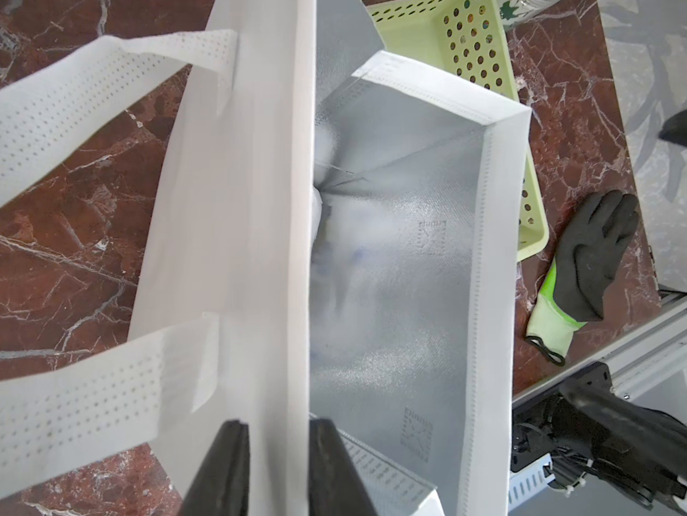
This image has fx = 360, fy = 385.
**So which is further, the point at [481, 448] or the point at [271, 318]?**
The point at [481, 448]

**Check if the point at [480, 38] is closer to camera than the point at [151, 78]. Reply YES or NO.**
NO

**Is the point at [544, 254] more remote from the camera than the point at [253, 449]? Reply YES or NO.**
YES

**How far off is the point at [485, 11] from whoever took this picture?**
415 mm

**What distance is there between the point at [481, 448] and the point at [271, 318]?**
169 mm

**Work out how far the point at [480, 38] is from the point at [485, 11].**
25 mm

